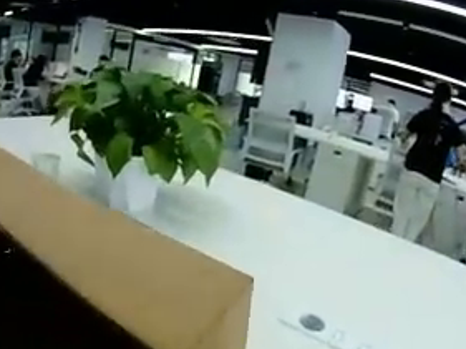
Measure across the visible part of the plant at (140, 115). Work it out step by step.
Actual size ≈ 15.8 cm
Edges: (133, 157), (148, 73)
Size in pixels = √((148 − 133)² + (157 − 73)²) = 85 px
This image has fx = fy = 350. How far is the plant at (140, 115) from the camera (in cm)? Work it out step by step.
Depth = focal length × actual size / size in pixels = 350 × 15.8 / 85 = 65.1 cm
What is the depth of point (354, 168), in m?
2.904
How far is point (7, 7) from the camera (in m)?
4.765
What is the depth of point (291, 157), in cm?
322.5
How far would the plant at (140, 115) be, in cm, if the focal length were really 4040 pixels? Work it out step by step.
Depth = focal length × actual size / size in pixels = 4040 × 15.8 / 85 = 751.0 cm
